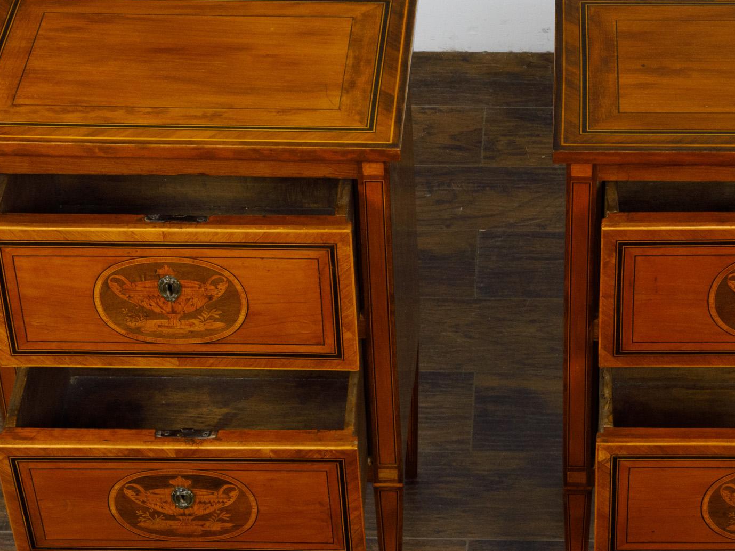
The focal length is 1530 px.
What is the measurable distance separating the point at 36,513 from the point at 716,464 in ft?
2.41

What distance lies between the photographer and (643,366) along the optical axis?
1.64 m

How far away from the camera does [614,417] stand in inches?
70.0

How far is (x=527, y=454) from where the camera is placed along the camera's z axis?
2065 millimetres

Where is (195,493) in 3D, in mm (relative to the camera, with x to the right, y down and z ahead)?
(-186, 236, 1658)

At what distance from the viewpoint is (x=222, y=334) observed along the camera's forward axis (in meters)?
1.57

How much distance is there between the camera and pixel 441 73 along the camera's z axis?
2.77 m

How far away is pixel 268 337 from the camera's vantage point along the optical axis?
1572mm

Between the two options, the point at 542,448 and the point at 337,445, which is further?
the point at 542,448

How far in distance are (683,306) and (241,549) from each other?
56 centimetres

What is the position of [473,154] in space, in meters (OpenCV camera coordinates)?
(0.18, -0.20, 2.57)

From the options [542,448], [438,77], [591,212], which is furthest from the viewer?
[438,77]

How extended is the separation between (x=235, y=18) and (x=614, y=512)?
67cm

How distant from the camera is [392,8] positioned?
1.66 metres

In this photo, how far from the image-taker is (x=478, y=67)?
9.11 feet

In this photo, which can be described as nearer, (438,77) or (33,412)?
(33,412)

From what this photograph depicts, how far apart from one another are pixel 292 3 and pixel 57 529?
24.9 inches

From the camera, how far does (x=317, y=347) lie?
1577mm

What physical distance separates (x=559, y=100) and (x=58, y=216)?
512mm

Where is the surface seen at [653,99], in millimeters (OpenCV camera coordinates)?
(288, -177, 1529)

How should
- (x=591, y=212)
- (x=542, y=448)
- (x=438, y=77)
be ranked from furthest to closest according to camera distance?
(x=438, y=77) → (x=542, y=448) → (x=591, y=212)

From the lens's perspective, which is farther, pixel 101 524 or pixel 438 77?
pixel 438 77

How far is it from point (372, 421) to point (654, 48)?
52 centimetres
